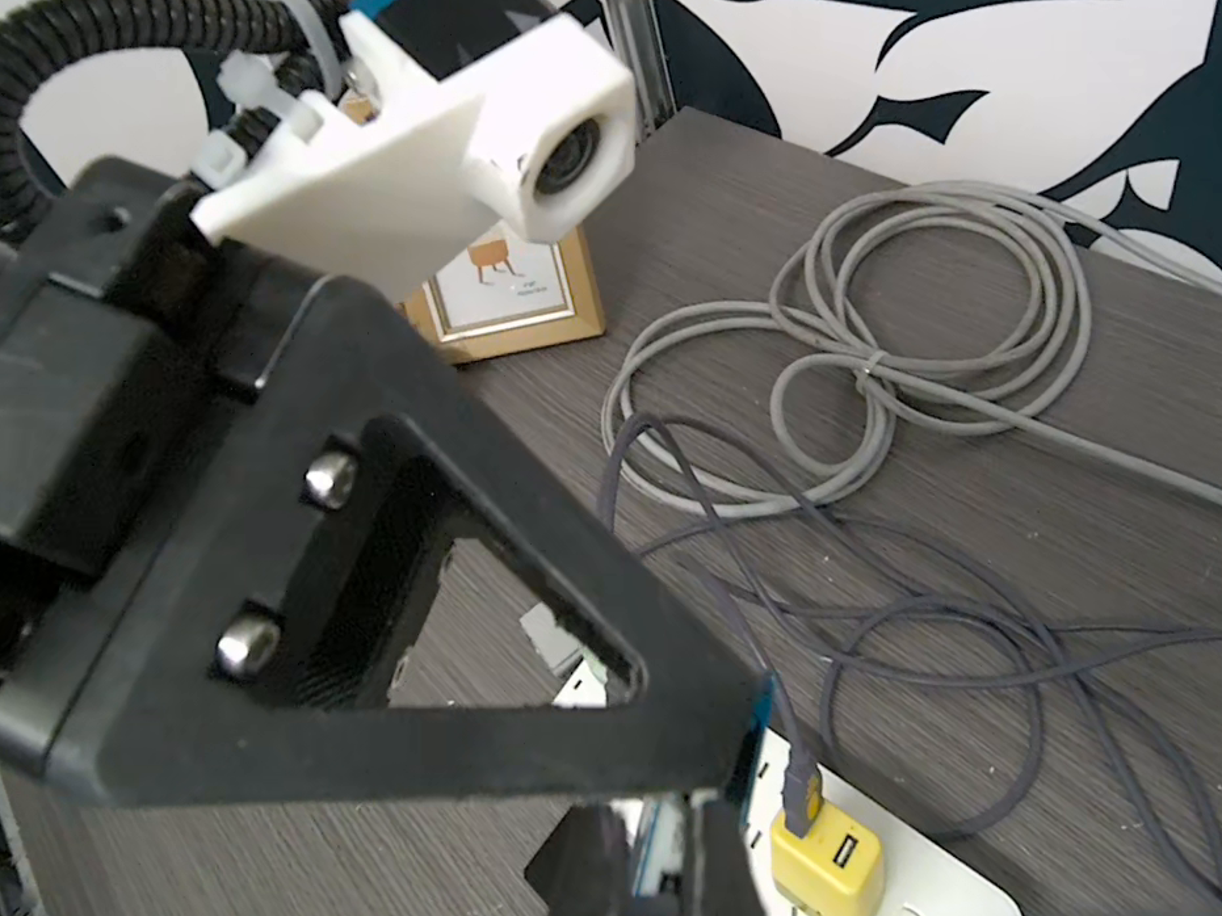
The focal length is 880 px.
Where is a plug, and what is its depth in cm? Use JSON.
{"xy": [827, 862], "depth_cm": 33.0}
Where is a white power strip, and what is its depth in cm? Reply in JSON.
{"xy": [940, 906], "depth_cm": 34.6}
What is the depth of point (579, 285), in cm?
63.1
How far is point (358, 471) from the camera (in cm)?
11.8
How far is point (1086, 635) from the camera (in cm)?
43.7
